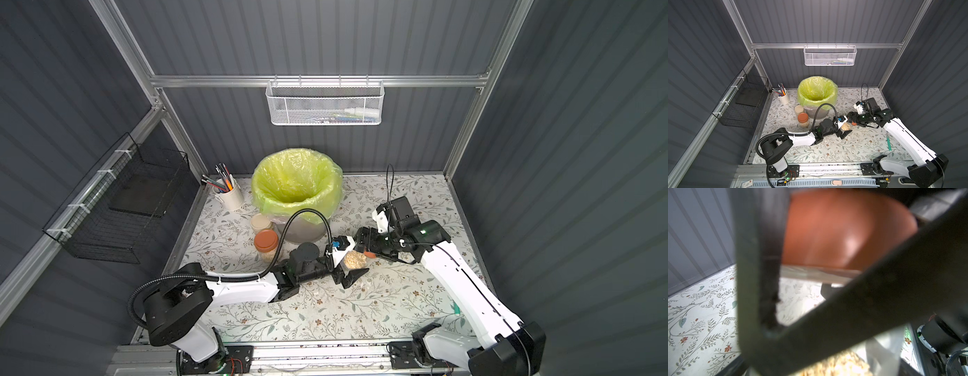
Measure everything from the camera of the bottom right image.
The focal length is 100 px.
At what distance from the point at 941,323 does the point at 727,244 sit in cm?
77.1

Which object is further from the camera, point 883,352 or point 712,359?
point 712,359

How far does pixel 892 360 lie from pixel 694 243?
0.623 meters

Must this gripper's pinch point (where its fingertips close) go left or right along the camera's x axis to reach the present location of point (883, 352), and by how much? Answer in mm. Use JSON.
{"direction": "right", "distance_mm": 50}

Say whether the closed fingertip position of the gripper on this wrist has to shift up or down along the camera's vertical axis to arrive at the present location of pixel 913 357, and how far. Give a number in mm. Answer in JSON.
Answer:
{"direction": "down", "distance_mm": 112}

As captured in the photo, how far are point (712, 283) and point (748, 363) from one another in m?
0.523

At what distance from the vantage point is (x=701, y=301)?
33.1 cm

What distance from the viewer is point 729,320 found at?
0.290 meters

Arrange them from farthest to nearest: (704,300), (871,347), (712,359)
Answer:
(704,300) → (712,359) → (871,347)

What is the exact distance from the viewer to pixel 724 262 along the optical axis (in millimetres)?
489

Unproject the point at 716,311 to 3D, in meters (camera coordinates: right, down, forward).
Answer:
(-0.298, 0.081, 0.308)

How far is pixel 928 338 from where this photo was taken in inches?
9.67

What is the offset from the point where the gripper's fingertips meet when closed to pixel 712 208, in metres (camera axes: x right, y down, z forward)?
(-0.409, -0.318, 0.312)

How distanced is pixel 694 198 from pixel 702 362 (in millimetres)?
484

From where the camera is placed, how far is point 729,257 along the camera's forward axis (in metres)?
0.505

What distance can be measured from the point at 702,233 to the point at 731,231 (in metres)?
0.103

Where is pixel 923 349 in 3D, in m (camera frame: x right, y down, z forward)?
(0.248, 0.149, 0.246)

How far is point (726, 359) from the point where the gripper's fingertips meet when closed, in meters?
0.257

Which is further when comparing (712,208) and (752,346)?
(712,208)

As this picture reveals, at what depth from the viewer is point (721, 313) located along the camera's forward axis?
303mm

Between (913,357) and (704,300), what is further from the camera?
(704,300)

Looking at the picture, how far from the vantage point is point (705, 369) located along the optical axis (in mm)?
209

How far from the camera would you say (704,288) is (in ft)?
1.227

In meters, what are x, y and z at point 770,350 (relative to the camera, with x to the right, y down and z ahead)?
(-0.012, 0.017, 0.027)

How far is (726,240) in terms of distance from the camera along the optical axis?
0.475 metres

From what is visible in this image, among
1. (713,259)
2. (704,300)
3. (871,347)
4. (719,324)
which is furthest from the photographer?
(713,259)

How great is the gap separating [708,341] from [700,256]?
0.342 metres
